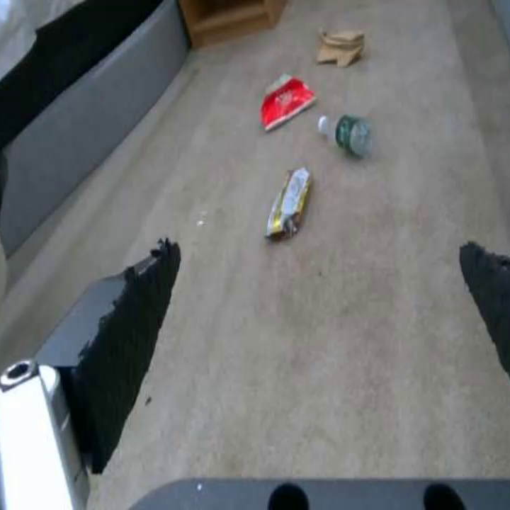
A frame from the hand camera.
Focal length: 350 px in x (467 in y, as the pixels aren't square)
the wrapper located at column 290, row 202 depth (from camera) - 71.1 centimetres
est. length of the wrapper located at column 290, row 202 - 15.8 centimetres
